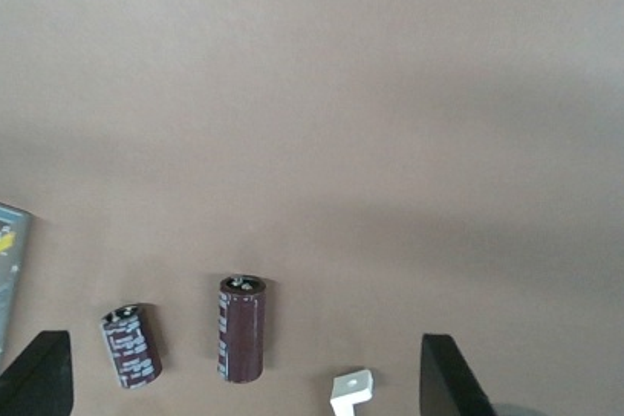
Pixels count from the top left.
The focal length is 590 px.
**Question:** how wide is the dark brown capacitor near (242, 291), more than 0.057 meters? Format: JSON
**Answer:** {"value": false}

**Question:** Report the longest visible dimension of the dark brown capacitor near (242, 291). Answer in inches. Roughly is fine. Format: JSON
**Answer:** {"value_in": 3}

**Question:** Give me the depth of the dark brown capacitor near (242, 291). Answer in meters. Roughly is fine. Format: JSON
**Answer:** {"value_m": 0.37}

